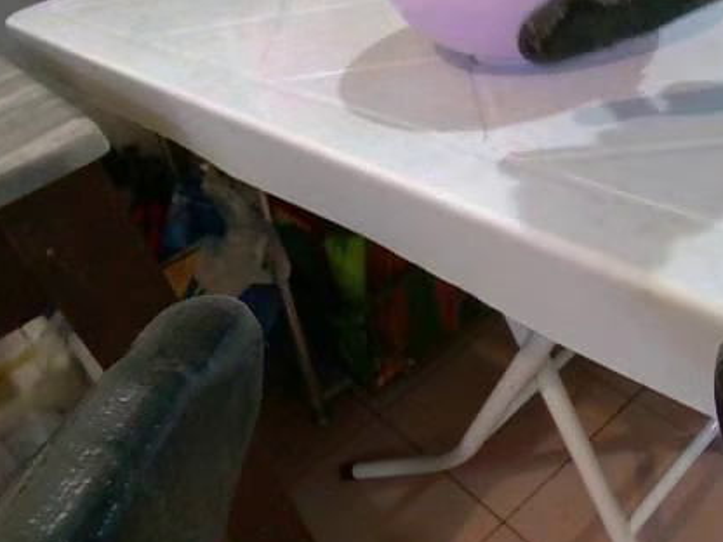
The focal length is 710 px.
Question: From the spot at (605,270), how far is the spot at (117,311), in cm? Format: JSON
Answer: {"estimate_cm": 33.6}

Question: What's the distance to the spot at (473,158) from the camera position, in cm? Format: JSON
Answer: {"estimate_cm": 26.1}

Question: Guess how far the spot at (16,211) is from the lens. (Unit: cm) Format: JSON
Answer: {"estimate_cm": 38.4}

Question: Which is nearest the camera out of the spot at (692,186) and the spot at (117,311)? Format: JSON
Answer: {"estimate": "spot at (692,186)"}

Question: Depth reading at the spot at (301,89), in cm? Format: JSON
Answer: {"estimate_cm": 35.9}

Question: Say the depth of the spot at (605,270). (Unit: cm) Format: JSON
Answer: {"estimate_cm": 19.9}

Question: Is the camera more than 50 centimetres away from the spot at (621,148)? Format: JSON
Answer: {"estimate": false}

